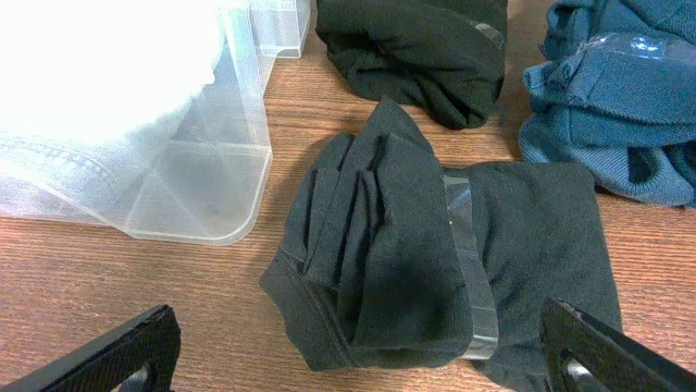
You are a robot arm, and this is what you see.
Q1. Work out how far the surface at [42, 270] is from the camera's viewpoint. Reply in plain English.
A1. The surface at [42, 270] has a depth from the camera of 0.206 m.

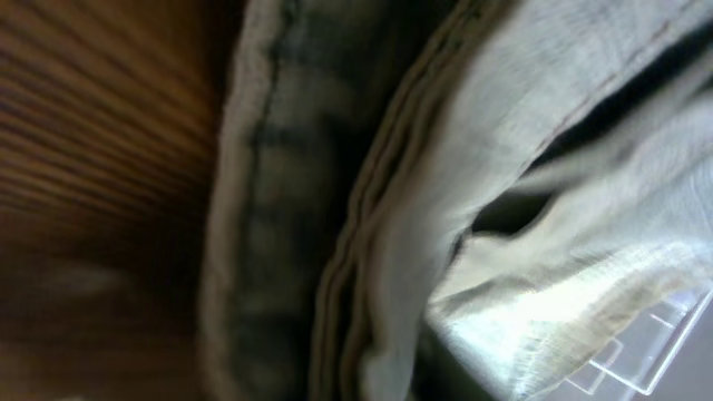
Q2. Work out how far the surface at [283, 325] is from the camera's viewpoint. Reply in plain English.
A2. The surface at [283, 325] has a depth from the camera of 0.076 m.

